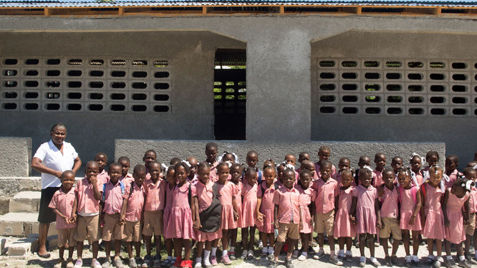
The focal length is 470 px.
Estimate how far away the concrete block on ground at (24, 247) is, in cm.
529.7
